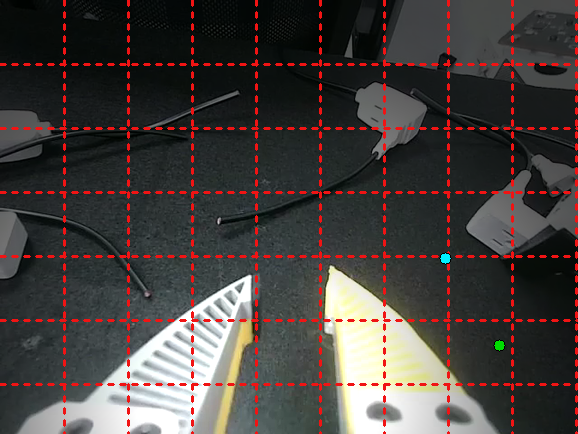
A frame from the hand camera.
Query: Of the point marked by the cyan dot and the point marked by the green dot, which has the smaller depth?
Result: the point marked by the green dot
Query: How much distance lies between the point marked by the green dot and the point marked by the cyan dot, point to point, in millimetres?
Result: about 55 millimeters
